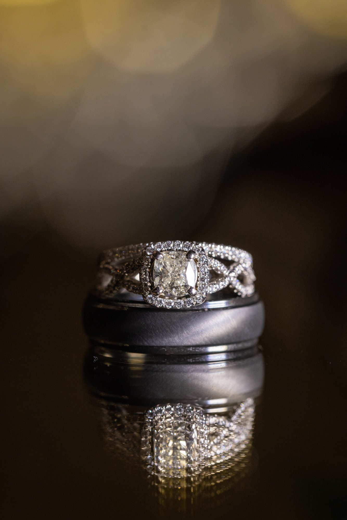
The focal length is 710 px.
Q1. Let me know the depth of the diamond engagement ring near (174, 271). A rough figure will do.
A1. 9 cm

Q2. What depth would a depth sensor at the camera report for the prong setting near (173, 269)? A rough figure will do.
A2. 9 cm

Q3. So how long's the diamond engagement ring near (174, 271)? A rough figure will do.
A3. 2 cm

